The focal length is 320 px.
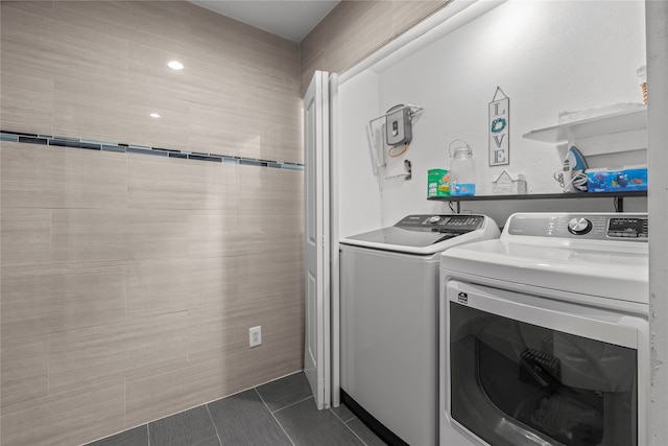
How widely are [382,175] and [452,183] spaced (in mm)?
735

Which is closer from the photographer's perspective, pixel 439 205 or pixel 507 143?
pixel 507 143

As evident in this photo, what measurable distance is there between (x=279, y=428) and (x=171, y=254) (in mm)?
1169

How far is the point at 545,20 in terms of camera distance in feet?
4.80

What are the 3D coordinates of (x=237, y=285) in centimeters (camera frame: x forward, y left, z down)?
(214, 65, 42)

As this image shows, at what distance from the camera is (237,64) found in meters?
2.15

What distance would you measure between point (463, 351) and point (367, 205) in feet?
4.38

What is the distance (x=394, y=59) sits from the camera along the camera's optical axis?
2.18 metres

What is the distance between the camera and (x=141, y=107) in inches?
71.7

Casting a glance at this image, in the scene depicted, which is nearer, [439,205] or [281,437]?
[281,437]

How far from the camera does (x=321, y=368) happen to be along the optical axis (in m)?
1.86

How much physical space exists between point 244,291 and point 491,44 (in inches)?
82.2

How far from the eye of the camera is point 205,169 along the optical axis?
6.65ft

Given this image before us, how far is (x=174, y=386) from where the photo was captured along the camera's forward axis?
1911 mm

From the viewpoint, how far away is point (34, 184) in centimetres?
155

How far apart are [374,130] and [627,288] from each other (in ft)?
6.22

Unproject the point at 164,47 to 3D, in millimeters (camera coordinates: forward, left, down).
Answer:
(1896, 1012, -1046)

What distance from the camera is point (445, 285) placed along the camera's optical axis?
48.7 inches

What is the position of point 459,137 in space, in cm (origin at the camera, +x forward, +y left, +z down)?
(186, -74, -50)

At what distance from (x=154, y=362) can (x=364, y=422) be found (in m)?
1.25
